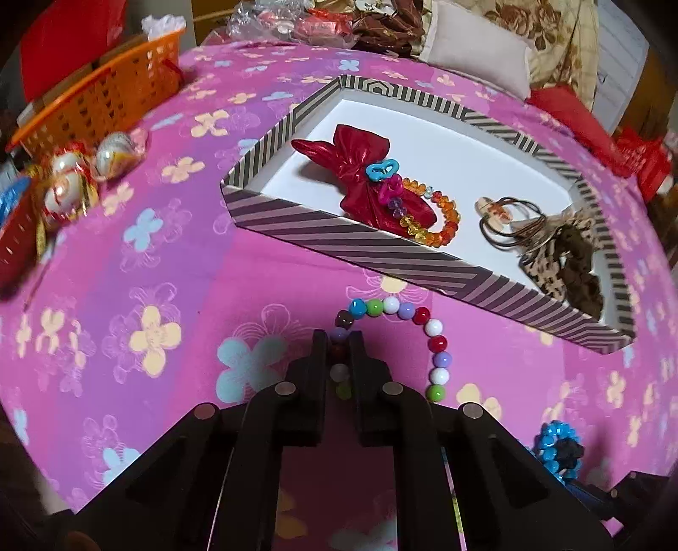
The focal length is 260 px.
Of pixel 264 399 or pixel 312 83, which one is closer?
pixel 264 399

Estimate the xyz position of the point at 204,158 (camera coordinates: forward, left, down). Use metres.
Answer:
(0.200, 0.120, -0.109)

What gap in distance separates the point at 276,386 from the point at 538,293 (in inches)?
5.25

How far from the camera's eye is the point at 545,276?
15.5cm

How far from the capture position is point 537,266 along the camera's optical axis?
0.16 meters

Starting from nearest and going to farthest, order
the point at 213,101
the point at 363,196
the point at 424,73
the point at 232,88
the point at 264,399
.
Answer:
the point at 264,399 → the point at 363,196 → the point at 213,101 → the point at 232,88 → the point at 424,73

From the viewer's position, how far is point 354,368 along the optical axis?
0.09 metres

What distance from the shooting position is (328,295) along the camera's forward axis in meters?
0.14

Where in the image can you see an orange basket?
(106, 96)

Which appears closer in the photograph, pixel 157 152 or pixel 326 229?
pixel 326 229

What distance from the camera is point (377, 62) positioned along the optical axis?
40.3 cm

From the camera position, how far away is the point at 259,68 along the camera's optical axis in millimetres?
340

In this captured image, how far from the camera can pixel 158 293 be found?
0.443ft

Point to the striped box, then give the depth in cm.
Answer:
[339, 243], 13.9 cm

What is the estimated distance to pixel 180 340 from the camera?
12.3cm

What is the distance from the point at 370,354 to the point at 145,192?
22.3 cm

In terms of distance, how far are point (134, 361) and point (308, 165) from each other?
186 mm

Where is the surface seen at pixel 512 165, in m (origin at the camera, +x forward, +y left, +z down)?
(0.231, -0.204, -0.130)

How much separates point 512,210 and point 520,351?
130 millimetres
